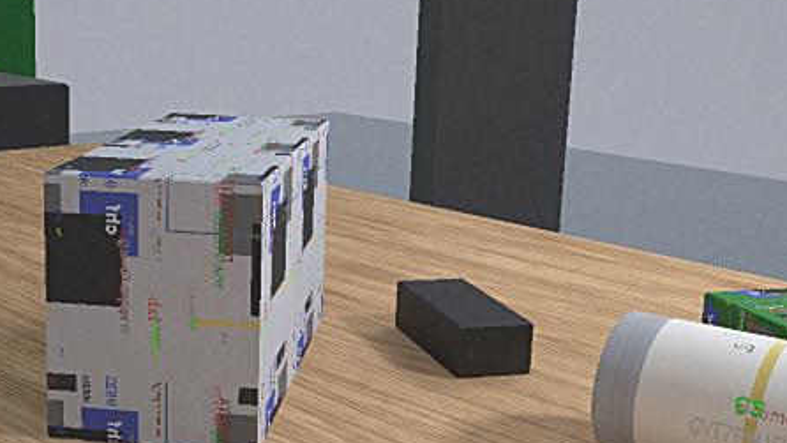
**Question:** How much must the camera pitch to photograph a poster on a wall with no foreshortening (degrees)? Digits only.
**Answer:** 12

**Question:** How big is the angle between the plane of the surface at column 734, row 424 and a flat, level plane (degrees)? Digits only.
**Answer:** 83

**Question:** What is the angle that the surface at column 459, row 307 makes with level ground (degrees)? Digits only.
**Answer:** 0

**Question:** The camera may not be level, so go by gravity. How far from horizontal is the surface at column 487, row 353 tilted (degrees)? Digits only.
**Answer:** 90

